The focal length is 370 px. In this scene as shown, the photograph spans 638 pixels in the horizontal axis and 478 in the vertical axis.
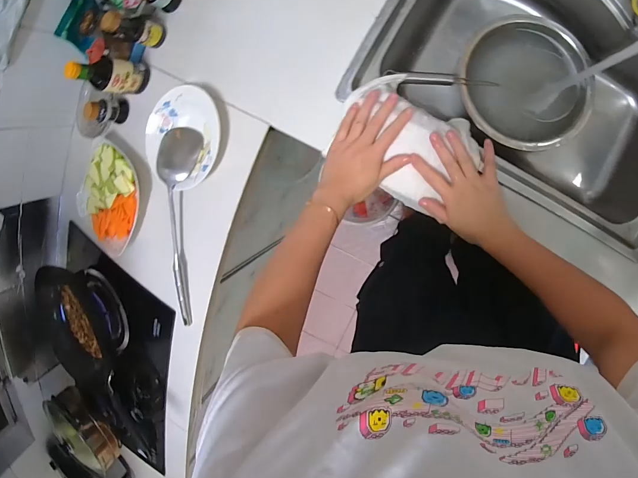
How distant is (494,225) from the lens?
1.405 ft

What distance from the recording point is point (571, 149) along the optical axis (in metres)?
0.680

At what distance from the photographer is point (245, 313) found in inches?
15.82

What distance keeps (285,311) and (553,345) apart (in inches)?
13.83

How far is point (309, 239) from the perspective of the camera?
1.415 ft

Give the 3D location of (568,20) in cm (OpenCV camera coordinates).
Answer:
(44.1, -43.1, 48.0)

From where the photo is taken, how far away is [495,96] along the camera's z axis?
58.7 cm

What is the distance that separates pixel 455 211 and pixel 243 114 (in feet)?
1.226

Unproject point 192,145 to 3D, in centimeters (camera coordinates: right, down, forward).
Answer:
(-23.3, -15.7, 60.5)

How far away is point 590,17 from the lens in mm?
445

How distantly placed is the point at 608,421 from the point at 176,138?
0.694 meters

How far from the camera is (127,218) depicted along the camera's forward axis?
65.1cm

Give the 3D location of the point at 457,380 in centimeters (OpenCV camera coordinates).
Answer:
(10.8, 12.0, 27.1)

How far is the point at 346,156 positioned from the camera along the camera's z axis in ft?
1.659

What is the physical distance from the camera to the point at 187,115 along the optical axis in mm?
597
